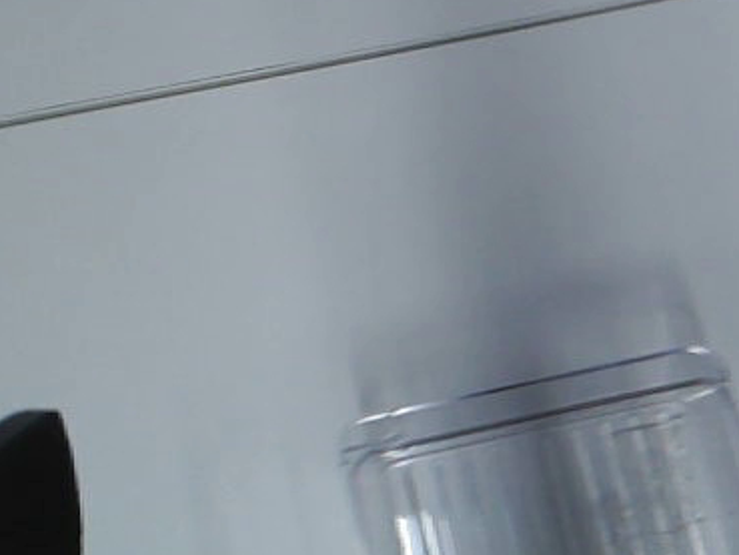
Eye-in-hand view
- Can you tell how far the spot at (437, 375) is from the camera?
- 38 cm
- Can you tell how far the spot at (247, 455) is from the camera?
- 39 cm
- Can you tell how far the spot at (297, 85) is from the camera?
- 40 cm
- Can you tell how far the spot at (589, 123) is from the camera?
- 39 cm
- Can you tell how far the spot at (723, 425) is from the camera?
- 37 cm
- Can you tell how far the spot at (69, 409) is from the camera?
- 40 cm
